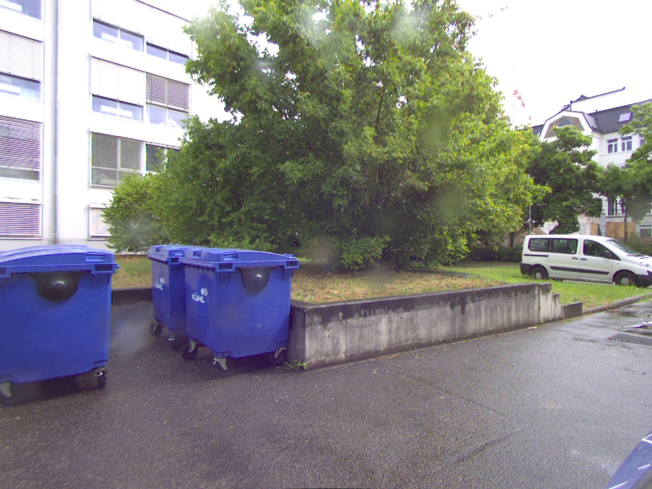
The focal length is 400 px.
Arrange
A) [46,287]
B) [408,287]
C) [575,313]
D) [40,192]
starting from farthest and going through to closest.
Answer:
[40,192]
[575,313]
[408,287]
[46,287]

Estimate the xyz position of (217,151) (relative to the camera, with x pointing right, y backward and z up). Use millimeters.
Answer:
(-2462, -9208, 2030)

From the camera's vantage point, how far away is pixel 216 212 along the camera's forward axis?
9267mm

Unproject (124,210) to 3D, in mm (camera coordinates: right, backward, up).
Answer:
(-7096, -14330, 1148)

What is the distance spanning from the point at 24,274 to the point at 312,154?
20.7 feet

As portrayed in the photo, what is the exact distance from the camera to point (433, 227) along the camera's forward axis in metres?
10.1

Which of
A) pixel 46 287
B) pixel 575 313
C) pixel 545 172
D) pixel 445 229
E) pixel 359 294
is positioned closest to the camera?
pixel 46 287

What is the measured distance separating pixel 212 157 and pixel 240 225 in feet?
5.25

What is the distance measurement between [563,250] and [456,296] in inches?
491

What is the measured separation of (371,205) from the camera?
1029 centimetres

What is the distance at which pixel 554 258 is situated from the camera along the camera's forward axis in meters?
15.8

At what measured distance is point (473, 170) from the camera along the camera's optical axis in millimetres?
8152

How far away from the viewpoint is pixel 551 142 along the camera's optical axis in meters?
30.9

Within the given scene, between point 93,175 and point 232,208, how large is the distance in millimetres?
10818

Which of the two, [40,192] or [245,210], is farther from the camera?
[40,192]

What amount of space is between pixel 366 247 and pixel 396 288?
2.13m

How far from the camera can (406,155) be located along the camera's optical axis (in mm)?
7802

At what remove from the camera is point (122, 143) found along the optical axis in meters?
18.0

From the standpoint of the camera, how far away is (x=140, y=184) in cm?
1440

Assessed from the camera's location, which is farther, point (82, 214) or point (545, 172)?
point (545, 172)

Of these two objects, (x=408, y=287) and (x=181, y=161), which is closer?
(x=408, y=287)

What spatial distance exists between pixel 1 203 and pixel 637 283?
888 inches

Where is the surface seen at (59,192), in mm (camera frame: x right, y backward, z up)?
(-10732, -16363, 2016)
